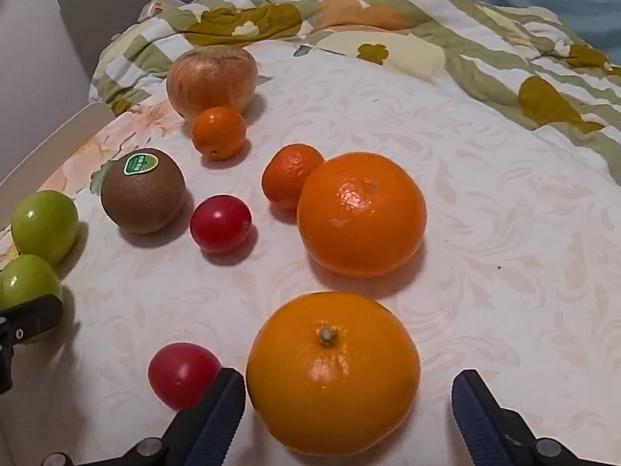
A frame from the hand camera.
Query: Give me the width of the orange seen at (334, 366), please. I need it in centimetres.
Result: Somewhere near 5.3cm.
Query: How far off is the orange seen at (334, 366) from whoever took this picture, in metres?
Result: Somewhere near 0.097m.
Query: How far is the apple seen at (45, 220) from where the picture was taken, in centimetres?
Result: The depth is 16.3cm.
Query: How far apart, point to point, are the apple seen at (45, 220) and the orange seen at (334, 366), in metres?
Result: About 0.210m apart.
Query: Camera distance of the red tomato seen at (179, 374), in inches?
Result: About 4.9in from the camera.
